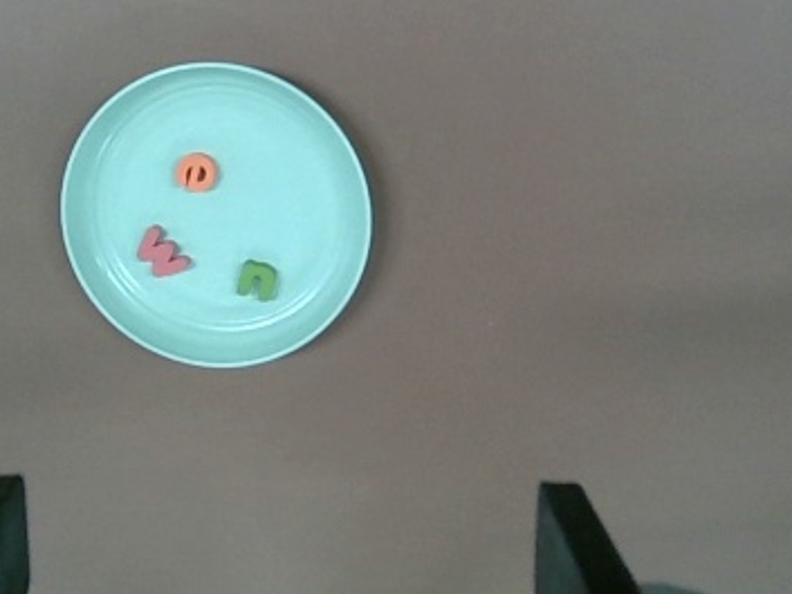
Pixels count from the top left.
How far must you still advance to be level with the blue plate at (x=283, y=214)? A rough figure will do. Still 40 cm.
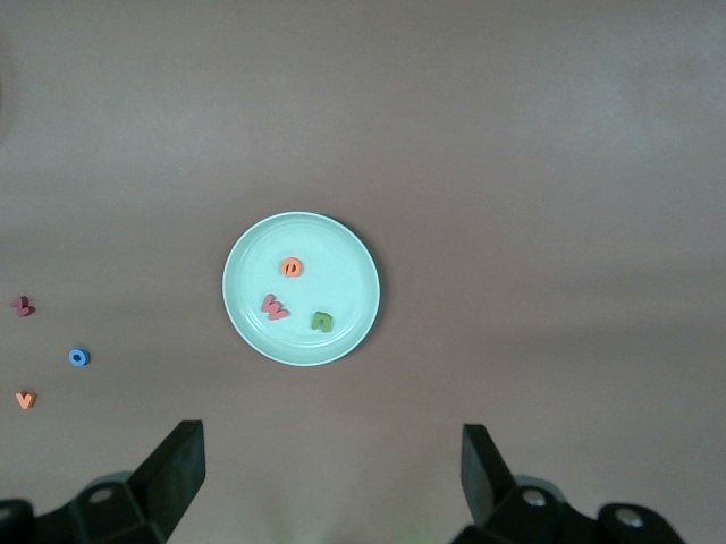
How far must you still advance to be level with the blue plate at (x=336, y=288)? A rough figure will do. Still 40 cm.
